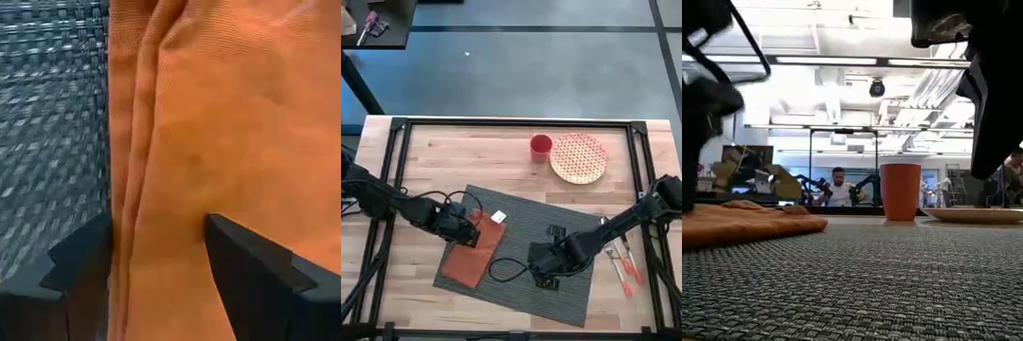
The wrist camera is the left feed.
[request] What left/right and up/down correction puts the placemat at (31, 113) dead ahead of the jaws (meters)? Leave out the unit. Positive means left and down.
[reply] +0.040, -0.040
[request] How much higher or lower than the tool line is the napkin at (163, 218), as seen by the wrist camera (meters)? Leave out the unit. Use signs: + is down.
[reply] -0.006
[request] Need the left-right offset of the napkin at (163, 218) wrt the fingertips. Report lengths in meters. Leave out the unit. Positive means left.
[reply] -0.002
